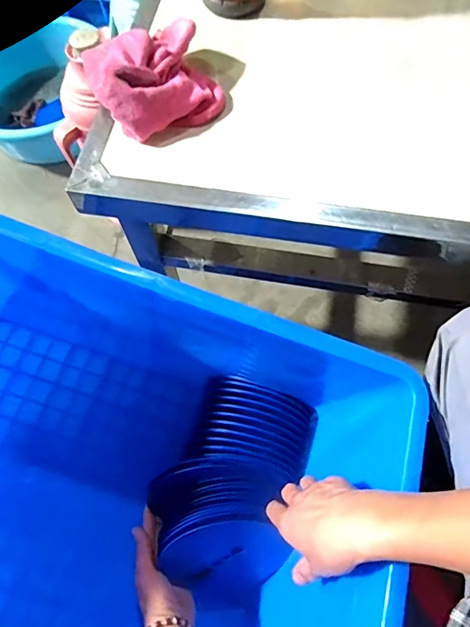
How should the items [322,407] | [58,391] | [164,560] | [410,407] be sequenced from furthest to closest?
[58,391] > [322,407] > [164,560] > [410,407]

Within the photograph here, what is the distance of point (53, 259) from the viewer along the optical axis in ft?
1.35

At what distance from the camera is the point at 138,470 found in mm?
734

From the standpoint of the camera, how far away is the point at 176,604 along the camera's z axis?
0.53m

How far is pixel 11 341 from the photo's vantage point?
735mm

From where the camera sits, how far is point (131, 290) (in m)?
0.42

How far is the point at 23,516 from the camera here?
2.196 feet

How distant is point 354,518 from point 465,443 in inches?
5.26

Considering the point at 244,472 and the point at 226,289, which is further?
the point at 226,289

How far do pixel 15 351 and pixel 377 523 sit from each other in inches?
24.96

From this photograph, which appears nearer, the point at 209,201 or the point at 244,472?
the point at 209,201

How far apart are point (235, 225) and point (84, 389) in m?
0.46

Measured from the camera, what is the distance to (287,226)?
1.383ft

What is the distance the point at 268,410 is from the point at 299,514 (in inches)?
8.32

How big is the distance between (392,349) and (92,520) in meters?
0.64

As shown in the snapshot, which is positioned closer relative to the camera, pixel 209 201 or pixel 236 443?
pixel 209 201

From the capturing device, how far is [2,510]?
0.66m

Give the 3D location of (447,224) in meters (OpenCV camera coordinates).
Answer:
(0.202, -0.085, 0.406)

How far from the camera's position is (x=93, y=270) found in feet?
1.34

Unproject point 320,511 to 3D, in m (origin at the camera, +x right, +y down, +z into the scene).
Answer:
(0.079, 0.183, 0.394)

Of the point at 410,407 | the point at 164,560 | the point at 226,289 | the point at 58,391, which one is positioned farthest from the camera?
the point at 226,289

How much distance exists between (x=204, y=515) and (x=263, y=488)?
87mm

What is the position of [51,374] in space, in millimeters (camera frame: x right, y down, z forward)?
(-310, 104, 724)
